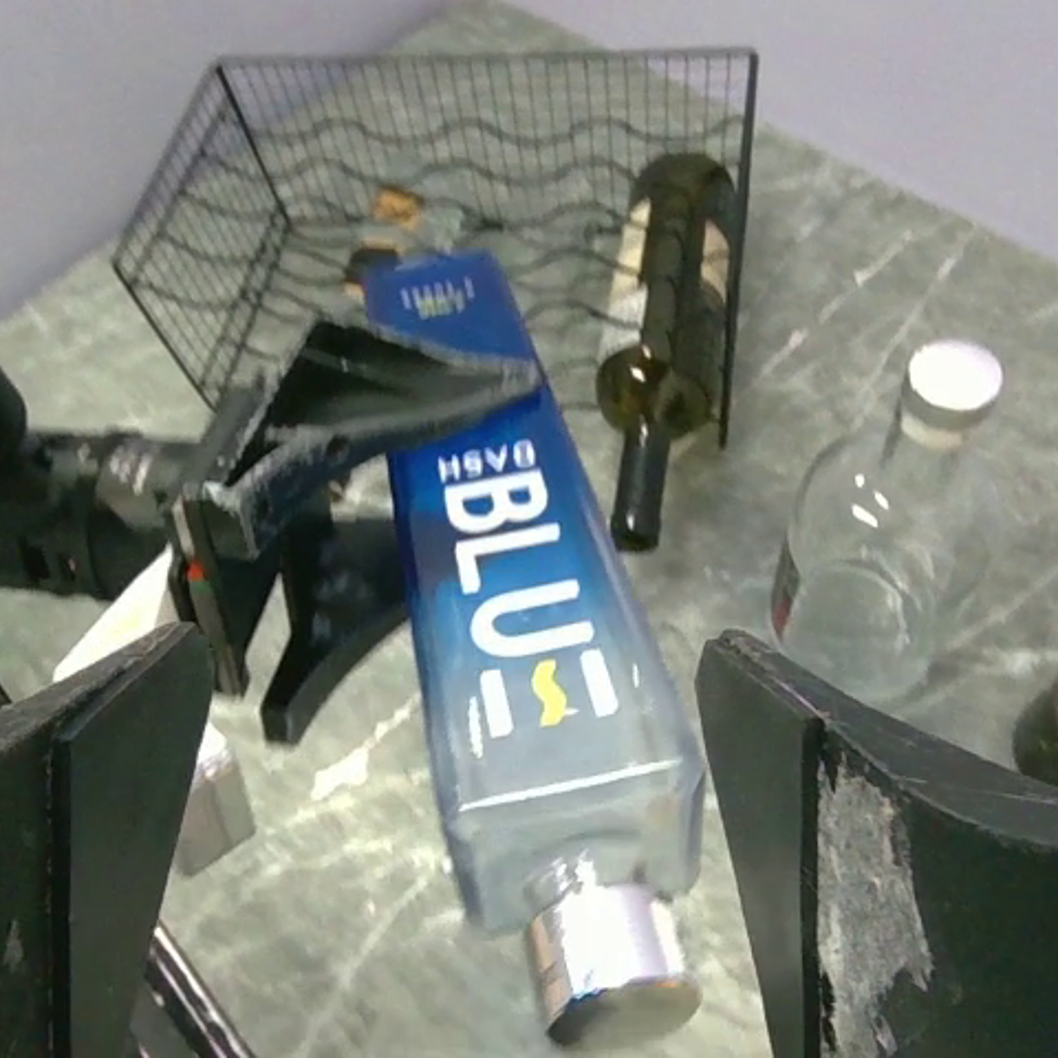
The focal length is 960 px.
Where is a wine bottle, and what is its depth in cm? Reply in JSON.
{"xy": [664, 331], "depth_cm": 57.9}
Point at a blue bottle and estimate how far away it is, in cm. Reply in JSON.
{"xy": [567, 765], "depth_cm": 21.6}
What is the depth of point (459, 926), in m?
0.498
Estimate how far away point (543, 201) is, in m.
0.761
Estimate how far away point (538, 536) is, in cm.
26.8
